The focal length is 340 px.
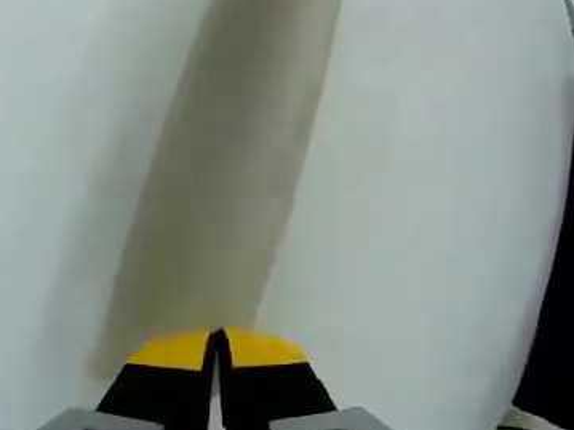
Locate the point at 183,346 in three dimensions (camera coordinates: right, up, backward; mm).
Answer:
(-29, -39, -91)

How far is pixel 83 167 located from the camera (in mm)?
125

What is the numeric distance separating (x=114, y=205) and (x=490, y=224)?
0.220 metres

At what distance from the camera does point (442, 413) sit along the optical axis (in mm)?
203

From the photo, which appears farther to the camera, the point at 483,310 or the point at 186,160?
the point at 483,310

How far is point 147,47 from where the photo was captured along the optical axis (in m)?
0.128

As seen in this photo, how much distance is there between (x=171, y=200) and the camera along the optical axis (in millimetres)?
137

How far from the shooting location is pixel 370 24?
161 millimetres

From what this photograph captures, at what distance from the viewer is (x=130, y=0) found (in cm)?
12.3

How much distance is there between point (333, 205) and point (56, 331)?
0.145m

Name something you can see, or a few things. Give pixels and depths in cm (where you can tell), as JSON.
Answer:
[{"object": "white table", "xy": [18, 189], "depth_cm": 11.6}, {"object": "pale beige band", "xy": [226, 125]}]

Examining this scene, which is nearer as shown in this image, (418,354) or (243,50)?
(243,50)

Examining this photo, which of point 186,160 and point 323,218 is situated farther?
point 323,218

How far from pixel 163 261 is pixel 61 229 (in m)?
0.048

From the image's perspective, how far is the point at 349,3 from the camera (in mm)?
157

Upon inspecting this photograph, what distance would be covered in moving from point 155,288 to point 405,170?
13.6 cm

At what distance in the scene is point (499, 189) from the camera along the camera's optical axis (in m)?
0.199

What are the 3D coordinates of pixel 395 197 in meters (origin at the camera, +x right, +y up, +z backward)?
(0.057, 0.008, -0.170)
